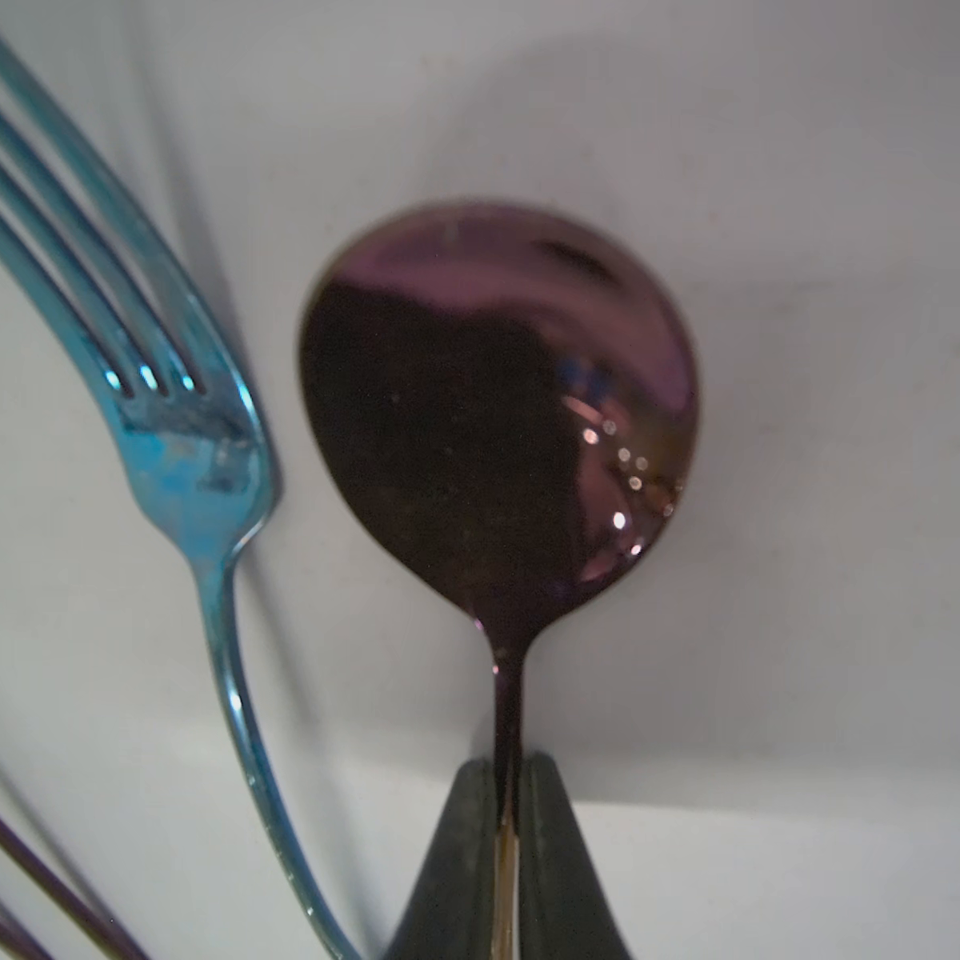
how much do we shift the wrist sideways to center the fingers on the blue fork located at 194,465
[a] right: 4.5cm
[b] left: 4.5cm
b
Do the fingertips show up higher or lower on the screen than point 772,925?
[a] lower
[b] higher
b
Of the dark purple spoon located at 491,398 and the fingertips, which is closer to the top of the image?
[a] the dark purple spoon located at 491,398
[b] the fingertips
a
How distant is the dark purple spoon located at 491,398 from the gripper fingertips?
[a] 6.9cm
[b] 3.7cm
a
